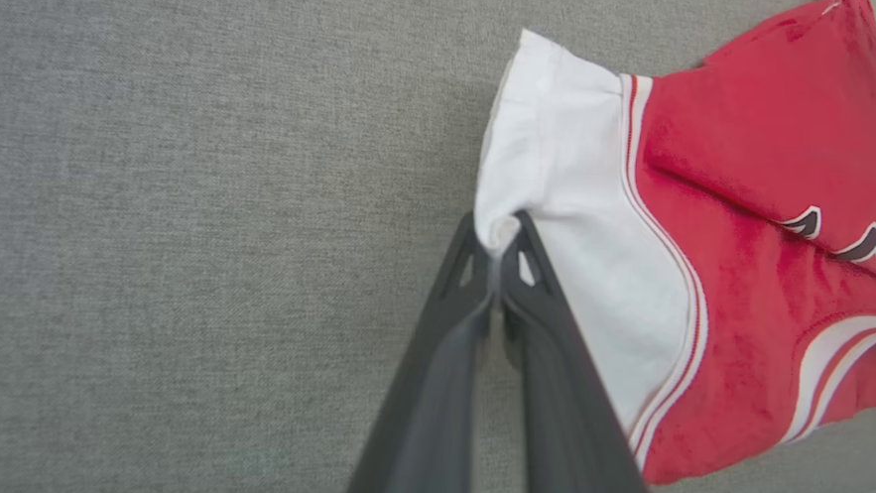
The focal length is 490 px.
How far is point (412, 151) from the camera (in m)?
0.19
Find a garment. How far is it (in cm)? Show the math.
Position in the image: (800, 256)
Endpoints: (731, 43), (821, 423)
Apparent span = √((821 - 731)² + (423 - 43)²) = 391 px
Actual span ≈ 19.8 cm
Distance = focal length · actual span / apparent span = 490 · 19.8 / 391 = 24.8 cm
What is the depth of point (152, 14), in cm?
17.3
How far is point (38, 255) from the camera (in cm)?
14.3
